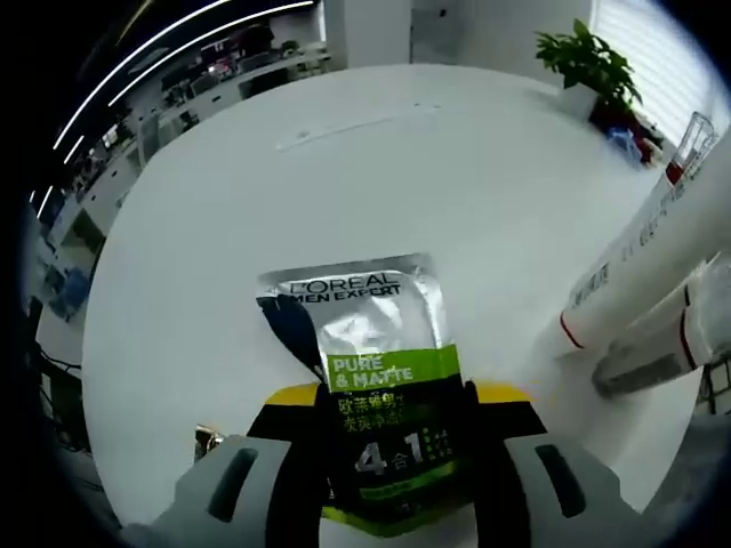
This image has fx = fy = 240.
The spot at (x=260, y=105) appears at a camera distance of 16.8 in.
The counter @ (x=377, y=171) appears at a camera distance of 8.7 in.
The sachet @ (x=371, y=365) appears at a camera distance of 4.3 in.
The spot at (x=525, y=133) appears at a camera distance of 11.9 in.
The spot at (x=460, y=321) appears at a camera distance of 5.6 in.
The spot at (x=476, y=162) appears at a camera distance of 9.2 in.
